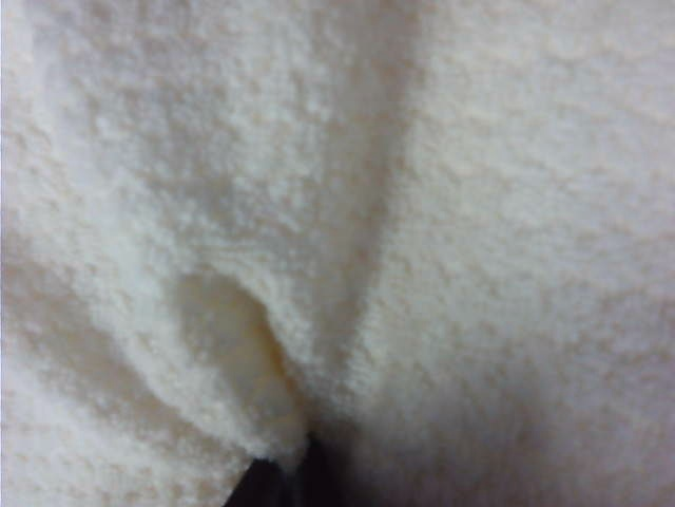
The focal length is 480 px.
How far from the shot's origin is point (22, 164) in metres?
0.10

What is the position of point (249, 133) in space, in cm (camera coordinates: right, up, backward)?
(-1.6, 2.0, -8.0)

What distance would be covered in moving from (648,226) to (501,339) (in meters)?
0.03

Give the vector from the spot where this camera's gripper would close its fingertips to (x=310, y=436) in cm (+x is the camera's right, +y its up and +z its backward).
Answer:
(0.3, 0.2, 0.4)

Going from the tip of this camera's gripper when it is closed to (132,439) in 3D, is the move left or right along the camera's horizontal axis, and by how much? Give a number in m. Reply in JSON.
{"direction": "left", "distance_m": 0.035}

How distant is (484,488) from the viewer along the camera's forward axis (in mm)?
83

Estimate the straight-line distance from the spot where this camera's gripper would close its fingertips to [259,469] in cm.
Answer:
1.4

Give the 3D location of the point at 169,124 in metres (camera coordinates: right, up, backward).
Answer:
(-0.029, 0.022, -0.081)

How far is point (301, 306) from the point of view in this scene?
0.09m

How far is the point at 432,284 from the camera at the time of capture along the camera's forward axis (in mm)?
82

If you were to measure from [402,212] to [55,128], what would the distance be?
0.07 m

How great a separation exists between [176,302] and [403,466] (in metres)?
0.05

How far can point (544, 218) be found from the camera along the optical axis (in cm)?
7.4

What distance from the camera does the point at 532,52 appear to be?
67 mm

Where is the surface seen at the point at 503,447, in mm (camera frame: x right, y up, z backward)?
(27, -33, -82)

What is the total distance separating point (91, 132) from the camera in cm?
8.5

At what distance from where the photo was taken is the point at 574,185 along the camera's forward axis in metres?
0.07

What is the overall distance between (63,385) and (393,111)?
3.40 inches

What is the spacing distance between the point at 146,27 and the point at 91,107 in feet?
0.06

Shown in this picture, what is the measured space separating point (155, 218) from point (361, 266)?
37mm

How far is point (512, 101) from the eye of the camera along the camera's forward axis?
70mm
